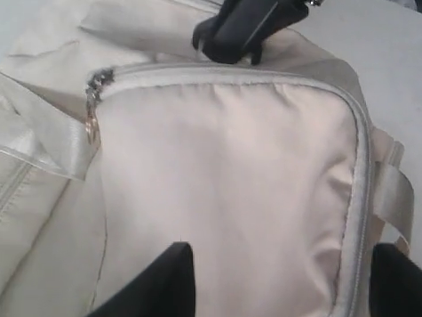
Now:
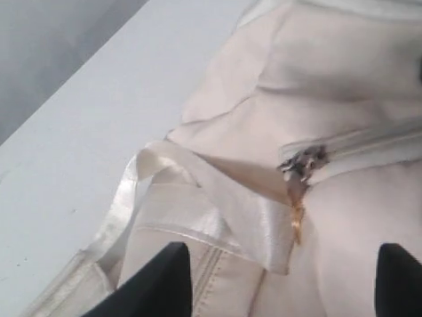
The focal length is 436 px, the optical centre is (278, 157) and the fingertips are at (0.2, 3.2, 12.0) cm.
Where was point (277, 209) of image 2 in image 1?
[80, 127]
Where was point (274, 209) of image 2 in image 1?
[80, 127]
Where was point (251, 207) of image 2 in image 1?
[62, 125]
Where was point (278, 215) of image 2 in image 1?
[81, 132]
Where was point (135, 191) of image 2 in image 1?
out of view
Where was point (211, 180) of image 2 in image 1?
[28, 103]
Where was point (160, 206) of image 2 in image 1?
out of view
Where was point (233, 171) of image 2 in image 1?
[51, 98]
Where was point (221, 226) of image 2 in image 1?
[34, 146]
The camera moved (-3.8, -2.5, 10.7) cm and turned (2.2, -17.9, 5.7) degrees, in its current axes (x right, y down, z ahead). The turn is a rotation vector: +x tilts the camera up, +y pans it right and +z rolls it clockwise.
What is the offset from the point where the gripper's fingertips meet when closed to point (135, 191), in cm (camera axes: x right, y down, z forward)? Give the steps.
Same point in image 1: out of view, so can't triangulate
Estimated depth: about 31.3 cm
Right of the camera = (x - centre x) * depth / focal length = (135 - 278) * 31.3 / 436 = -10.3 cm
Down from the camera = (y - centre y) * depth / focal length = (191 - 157) * 31.3 / 436 = 2.4 cm
From the fingertips = (right, down, depth) - fingertips = (-10.3, 2.4, 31.3) - (0.2, 3.2, 12.0) = (-10.5, -0.8, 19.3) cm
Would the fingertips close on that exact spot? no
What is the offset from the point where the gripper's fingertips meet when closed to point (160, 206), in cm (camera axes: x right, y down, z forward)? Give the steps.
Same point in image 1: out of view, so can't triangulate
Estimated depth: about 29.9 cm
Right of the camera = (x - centre x) * depth / focal length = (160 - 278) * 29.9 / 436 = -8.1 cm
Down from the camera = (y - centre y) * depth / focal length = (206 - 157) * 29.9 / 436 = 3.4 cm
From the fingertips = (right, down, depth) - fingertips = (-8.1, 3.4, 29.9) - (0.2, 3.2, 12.0) = (-8.3, 0.2, 17.9) cm
Would the fingertips close on that exact spot? no
